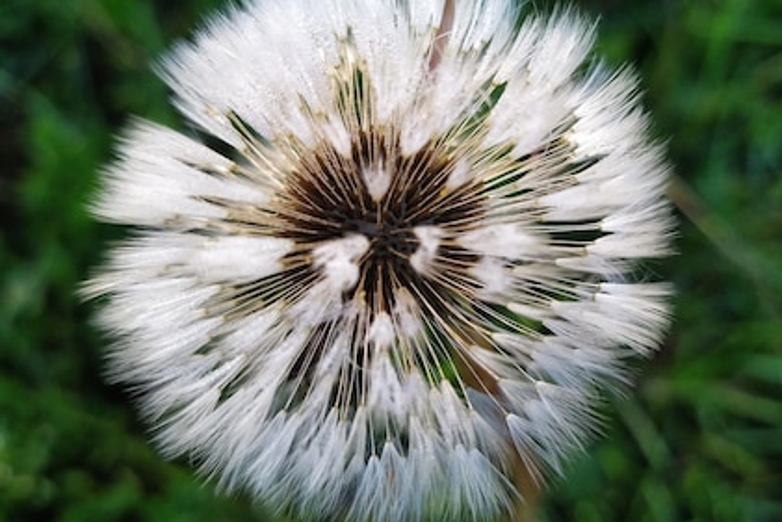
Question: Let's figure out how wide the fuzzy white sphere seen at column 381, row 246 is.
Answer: 44 mm

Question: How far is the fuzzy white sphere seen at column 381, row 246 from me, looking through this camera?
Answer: 133 mm

